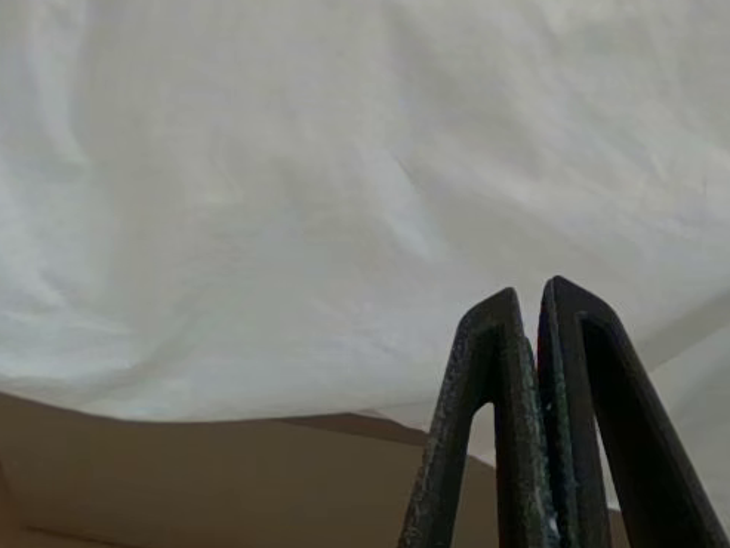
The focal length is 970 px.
Question: Camera distance of the spot at (216,120)?
a) 0.511 m
b) 0.309 m
Answer: a)

Question: How far does the spot at (465,237) sit from the spot at (683,255)?
a) 0.151 m
b) 0.213 m
c) 0.076 m
d) 0.107 m
Answer: d)

Question: Tell me the distance from the viewpoint to the spot at (658,188).
a) 0.457 m
b) 0.218 m
Answer: a)

